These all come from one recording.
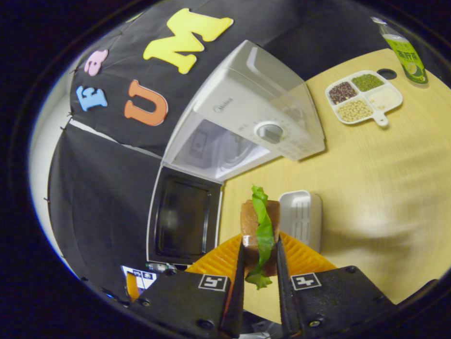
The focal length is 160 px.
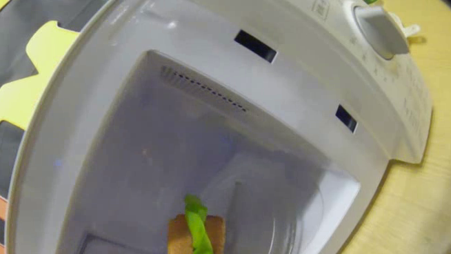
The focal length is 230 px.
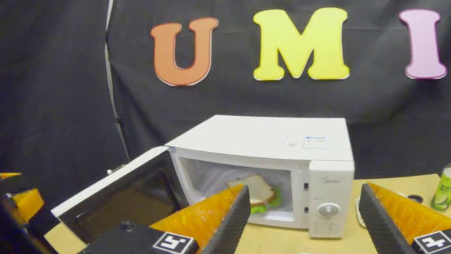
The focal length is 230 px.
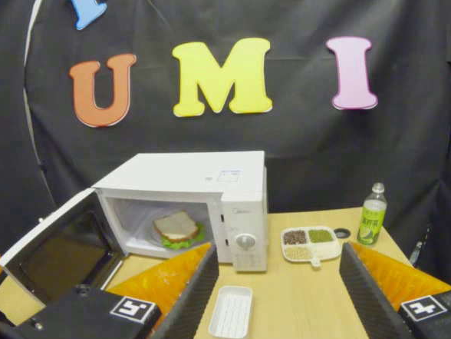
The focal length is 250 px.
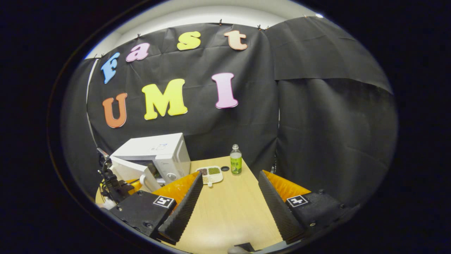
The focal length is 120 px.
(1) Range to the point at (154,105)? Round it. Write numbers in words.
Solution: seventy-two centimetres
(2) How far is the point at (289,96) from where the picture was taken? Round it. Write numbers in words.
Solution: seventy-one centimetres
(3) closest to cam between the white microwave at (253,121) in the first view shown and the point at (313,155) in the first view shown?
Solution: the white microwave at (253,121) in the first view shown
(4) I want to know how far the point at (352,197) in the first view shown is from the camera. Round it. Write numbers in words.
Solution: nineteen centimetres
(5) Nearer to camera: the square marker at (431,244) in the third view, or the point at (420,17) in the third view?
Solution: the square marker at (431,244) in the third view
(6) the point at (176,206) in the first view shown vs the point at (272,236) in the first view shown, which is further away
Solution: the point at (176,206) in the first view shown
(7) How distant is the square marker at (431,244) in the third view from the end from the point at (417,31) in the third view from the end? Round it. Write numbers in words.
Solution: eighty-three centimetres
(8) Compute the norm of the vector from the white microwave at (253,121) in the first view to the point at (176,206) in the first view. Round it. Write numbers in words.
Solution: thirty-nine centimetres
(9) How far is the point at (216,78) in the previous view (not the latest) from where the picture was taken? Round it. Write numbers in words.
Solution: eighty-two centimetres
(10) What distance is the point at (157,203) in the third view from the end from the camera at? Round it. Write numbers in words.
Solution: forty-nine centimetres
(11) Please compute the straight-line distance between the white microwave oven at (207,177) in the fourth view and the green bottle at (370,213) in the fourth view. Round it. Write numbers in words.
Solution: forty-three centimetres
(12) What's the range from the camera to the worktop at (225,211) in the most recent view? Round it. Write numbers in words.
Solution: thirty-six centimetres
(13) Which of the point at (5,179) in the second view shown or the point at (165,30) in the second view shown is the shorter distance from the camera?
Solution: the point at (165,30) in the second view shown
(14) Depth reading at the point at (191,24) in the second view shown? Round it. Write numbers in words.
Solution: nine centimetres
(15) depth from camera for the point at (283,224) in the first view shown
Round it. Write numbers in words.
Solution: twenty-seven centimetres
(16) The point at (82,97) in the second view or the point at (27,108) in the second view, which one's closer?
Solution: the point at (82,97) in the second view
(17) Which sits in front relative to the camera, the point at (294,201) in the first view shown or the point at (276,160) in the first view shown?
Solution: the point at (294,201) in the first view shown
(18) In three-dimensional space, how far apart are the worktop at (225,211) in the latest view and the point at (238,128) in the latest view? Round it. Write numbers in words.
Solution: sixty-eight centimetres
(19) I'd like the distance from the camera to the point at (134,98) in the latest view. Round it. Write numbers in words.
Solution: sixty-two centimetres
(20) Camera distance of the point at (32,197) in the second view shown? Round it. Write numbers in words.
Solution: six centimetres
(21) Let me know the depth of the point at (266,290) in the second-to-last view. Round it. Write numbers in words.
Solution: fifty-one centimetres
